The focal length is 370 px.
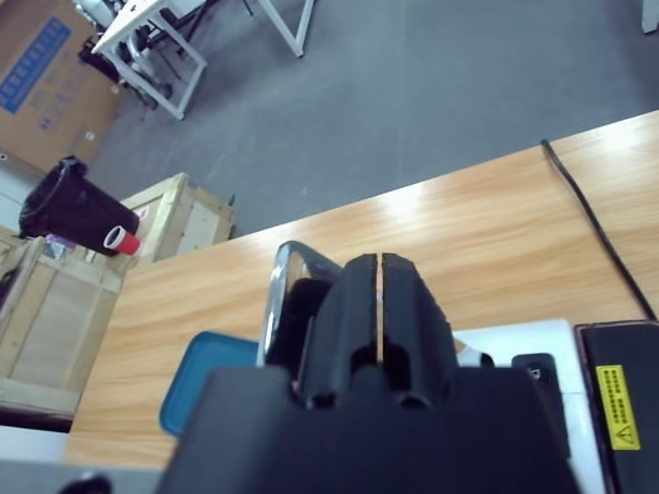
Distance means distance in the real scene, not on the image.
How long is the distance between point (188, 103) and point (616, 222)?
389.2cm

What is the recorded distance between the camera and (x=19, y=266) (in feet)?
3.352

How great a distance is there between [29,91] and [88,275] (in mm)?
3749

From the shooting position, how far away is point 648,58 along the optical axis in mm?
1315

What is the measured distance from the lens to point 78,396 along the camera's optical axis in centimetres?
101.5

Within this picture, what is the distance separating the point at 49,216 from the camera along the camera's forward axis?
4.127 ft

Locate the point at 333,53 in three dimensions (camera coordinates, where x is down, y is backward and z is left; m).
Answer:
(-1.308, -2.677, -0.033)

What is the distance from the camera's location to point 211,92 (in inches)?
139.03

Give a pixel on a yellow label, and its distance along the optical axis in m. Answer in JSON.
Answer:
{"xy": [616, 406], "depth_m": 0.187}

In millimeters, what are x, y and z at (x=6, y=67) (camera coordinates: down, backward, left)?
(-1612, -3713, 2900)

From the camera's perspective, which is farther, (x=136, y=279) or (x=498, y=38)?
(x=498, y=38)

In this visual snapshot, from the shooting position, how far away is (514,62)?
5.540 ft

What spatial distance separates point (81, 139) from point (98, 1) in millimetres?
1285

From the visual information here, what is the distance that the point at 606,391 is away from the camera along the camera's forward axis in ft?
0.633

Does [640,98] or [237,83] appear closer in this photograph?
[640,98]

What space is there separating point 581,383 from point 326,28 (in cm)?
321.2

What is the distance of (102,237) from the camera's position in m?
1.387

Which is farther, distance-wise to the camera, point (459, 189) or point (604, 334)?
point (459, 189)
